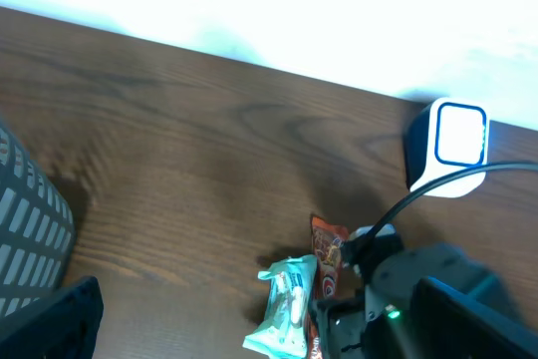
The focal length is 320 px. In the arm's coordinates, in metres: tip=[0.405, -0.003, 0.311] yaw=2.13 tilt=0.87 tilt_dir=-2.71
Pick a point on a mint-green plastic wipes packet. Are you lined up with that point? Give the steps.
Mint-green plastic wipes packet: pixel (278, 338)
Going straight down, the gripper lands at: (212, 311)
Gap right in the picture ≈ 0.070 m
Gap up in the picture ≈ -0.027 m
Picture right, in the arm's axes = (cos(yaw), sin(yaw)) = (cos(2.13), sin(2.13)) = (-0.531, 0.848)
Picture up, in the arm's axes = (-sin(yaw), cos(yaw)) = (-0.848, -0.531)
Move = gap right × picture right + gap up × picture up = 0.070 × (-0.531, 0.848) + (-0.027) × (-0.848, -0.531) = (-0.014, 0.074) m
Goal = tip + move = (0.405, -0.003) + (-0.014, 0.074) = (0.391, 0.071) m
Distance to move = √((-0.014)² + 0.074²) = 0.075 m
Lined up (within 0.02 m)? 0.075 ≥ 0.02, so no
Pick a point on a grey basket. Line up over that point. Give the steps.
Grey basket: pixel (4, 218)
Going straight down, the gripper lands at: (212, 311)
Gap right in the picture ≈ -0.156 m
Gap up in the picture ≈ 0.055 m
Picture right, in the arm's axes = (cos(yaw), sin(yaw)) = (cos(2.13), sin(2.13)) = (-0.531, 0.848)
Picture up, in the arm's axes = (-sin(yaw), cos(yaw)) = (-0.848, -0.531)
Move = gap right × picture right + gap up × picture up = -0.156 × (-0.531, 0.848) + 0.055 × (-0.848, -0.531) = (0.036, -0.161) m
Goal = tip + move = (0.405, -0.003) + (0.036, -0.161) = (0.441, -0.164) m
Distance to move = √(0.036² + (-0.161)²) = 0.165 m
Lined up before the move (within 0.02 m)? 0.165 ≥ 0.02, so no
